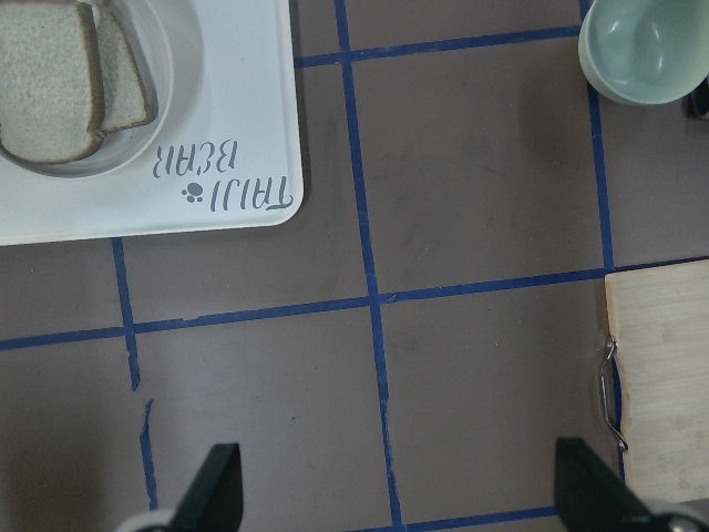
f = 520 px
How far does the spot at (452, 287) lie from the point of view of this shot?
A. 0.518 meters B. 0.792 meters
A
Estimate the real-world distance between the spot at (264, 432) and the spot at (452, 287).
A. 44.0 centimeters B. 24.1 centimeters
B
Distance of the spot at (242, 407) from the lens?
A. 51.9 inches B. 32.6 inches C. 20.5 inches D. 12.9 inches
C
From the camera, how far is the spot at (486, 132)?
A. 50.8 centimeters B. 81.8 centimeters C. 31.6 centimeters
A
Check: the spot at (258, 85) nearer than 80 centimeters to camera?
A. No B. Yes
B
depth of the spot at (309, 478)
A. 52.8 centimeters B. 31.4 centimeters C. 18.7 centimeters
A
